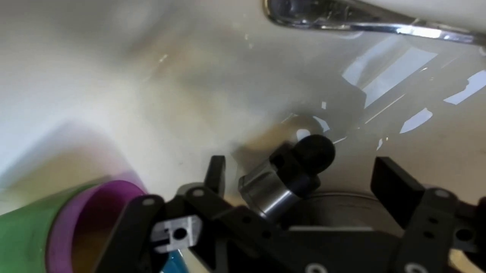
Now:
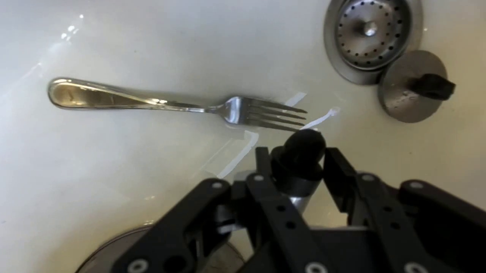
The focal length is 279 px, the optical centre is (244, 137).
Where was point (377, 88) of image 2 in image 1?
out of view
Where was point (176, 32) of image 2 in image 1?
out of view
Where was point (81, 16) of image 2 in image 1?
out of view
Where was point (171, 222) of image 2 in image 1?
on the gripper
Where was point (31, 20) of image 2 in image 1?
out of view
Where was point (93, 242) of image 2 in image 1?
hidden
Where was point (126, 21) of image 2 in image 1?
out of view
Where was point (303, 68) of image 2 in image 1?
out of view
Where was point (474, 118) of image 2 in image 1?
out of view
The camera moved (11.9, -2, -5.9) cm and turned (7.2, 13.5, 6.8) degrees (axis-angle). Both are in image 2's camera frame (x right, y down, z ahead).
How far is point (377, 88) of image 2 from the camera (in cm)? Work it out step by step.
In image 1: out of view, so can't triangulate
Depth ≈ 29.2 cm
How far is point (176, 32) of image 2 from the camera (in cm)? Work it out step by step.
In image 1: out of view, so can't triangulate
Depth ≈ 23.0 cm
